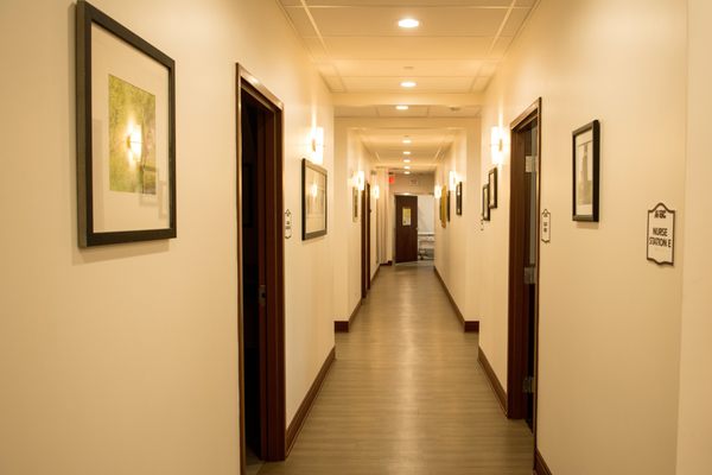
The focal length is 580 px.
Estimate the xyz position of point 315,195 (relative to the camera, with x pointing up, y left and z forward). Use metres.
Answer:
(0.35, 0.34, 4.82)

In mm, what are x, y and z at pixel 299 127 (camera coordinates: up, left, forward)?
(817, 420, 4340)

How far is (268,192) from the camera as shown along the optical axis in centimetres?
355

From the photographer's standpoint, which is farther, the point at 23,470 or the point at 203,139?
the point at 203,139

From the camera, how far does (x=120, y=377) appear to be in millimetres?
1546

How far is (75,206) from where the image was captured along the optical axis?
4.31 ft

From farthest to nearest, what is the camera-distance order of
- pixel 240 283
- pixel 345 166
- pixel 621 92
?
pixel 345 166 → pixel 240 283 → pixel 621 92

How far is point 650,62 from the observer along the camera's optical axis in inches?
74.8

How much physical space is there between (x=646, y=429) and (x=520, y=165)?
271 cm

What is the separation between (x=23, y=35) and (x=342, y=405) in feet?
13.5

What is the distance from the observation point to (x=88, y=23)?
1.33 metres

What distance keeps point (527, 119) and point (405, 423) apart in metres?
2.37

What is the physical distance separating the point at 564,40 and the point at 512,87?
149 cm

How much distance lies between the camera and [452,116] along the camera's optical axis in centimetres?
758

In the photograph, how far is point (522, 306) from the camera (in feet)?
14.4

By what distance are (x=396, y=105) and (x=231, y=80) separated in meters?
3.77

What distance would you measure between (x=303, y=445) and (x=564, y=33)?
301 cm

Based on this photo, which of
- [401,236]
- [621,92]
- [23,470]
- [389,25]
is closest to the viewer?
[23,470]

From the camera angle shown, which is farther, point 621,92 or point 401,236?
point 401,236

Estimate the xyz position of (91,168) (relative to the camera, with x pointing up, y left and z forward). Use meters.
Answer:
(0.16, 0.61, 1.35)

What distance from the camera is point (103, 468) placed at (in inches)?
57.8

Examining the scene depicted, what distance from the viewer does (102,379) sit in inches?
57.2

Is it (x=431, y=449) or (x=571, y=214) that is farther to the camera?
(x=431, y=449)
